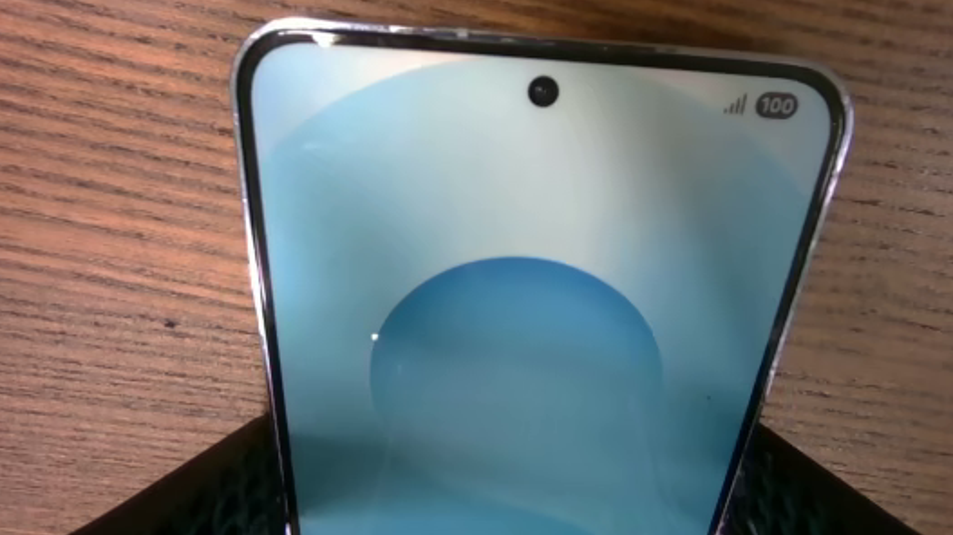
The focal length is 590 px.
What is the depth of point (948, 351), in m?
0.089
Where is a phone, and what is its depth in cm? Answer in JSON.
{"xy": [534, 203], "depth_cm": 7.2}
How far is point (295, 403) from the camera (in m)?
0.083
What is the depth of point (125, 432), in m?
0.096
